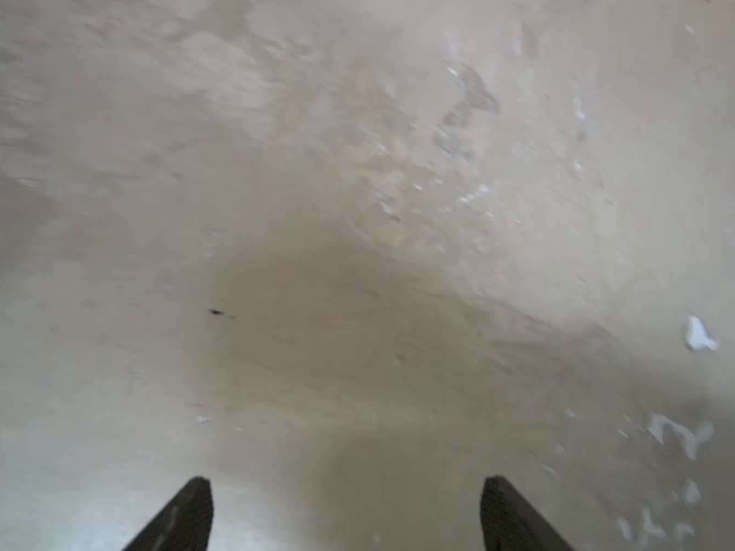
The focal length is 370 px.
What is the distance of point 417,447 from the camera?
180 mm

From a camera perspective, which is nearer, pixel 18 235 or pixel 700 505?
pixel 18 235

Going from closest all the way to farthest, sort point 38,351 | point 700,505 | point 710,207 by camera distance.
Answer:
point 38,351, point 700,505, point 710,207

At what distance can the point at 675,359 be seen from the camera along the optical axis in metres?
0.25

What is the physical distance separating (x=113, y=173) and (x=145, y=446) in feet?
0.34

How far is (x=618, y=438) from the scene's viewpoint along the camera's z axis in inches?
8.93

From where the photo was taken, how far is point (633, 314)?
0.24m

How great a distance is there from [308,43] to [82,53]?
9.9cm

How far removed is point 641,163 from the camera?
0.27m

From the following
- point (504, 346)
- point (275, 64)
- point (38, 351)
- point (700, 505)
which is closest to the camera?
point (38, 351)

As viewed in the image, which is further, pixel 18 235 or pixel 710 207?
pixel 710 207

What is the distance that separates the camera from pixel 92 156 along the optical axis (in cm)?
14.6

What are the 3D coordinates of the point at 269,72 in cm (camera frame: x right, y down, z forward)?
(-4.8, -9.1, 17.9)

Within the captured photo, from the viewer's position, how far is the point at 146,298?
146mm

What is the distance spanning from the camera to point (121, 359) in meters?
0.14

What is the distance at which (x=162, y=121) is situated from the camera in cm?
15.8

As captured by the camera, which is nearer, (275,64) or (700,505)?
(275,64)

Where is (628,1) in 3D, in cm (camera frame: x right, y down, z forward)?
(19.2, -18.9, 28.7)

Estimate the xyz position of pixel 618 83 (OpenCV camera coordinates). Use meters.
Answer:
(0.175, -0.125, 0.270)

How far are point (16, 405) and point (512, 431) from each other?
223 mm

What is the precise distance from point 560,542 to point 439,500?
0.12 m

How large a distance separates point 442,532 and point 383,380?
0.08 meters

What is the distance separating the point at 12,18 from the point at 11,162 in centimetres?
5.6
